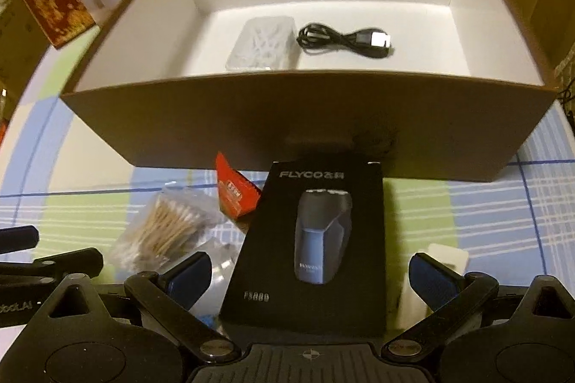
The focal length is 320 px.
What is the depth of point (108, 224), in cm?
26.5
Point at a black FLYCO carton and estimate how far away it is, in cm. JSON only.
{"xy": [310, 268], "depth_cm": 15.4}
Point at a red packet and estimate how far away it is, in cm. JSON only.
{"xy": [238, 197], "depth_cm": 20.4}
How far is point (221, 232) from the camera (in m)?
0.252
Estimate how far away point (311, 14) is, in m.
0.351
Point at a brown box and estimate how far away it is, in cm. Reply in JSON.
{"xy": [464, 87], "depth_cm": 14.6}
